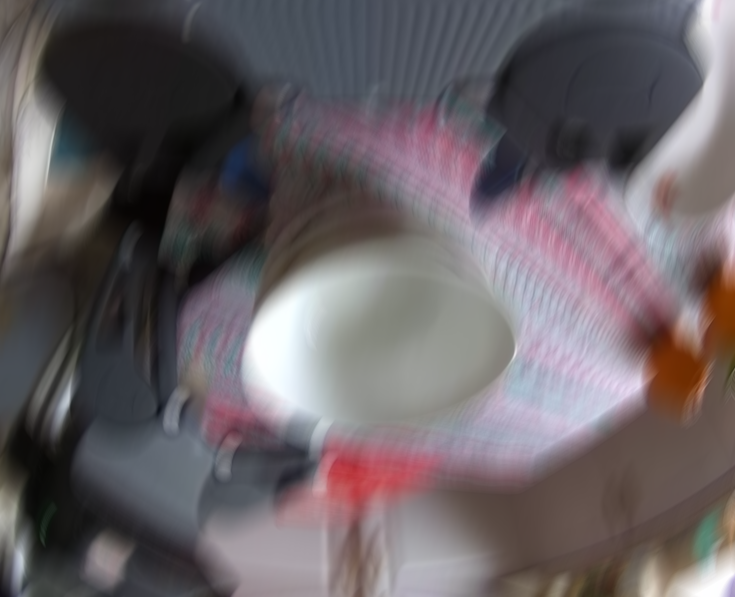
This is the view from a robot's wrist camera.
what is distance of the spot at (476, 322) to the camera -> 0.144 meters
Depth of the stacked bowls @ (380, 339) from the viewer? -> 0.174 meters
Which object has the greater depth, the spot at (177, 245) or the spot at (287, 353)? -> The spot at (177, 245)
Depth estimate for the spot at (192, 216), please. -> 0.175 meters
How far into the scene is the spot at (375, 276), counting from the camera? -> 0.157 meters
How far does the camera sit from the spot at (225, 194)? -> 0.170 meters
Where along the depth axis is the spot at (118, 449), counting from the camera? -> 0.105 meters
